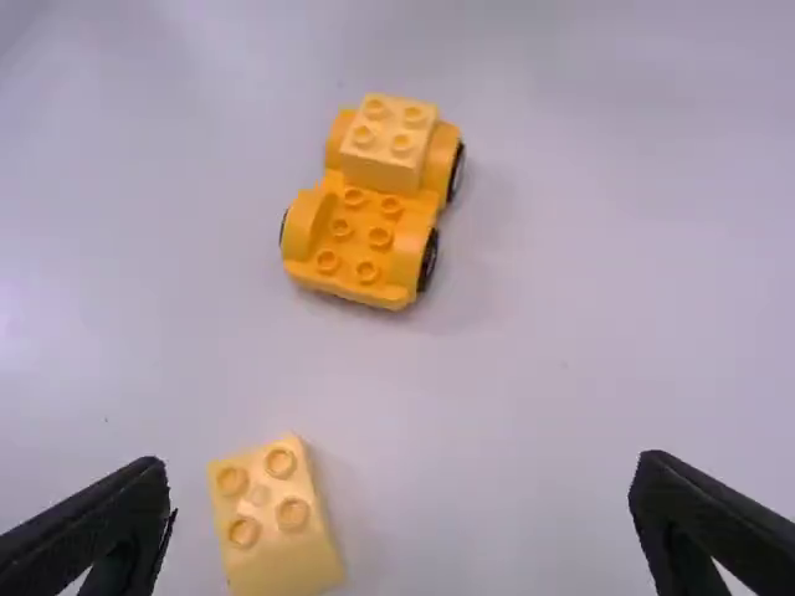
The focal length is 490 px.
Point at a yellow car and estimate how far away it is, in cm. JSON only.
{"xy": [357, 236], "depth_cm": 19.7}
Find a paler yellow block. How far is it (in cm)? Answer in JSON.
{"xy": [268, 515], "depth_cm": 15.3}
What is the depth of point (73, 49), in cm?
28.0
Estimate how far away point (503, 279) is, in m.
0.21
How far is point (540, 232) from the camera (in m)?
0.22
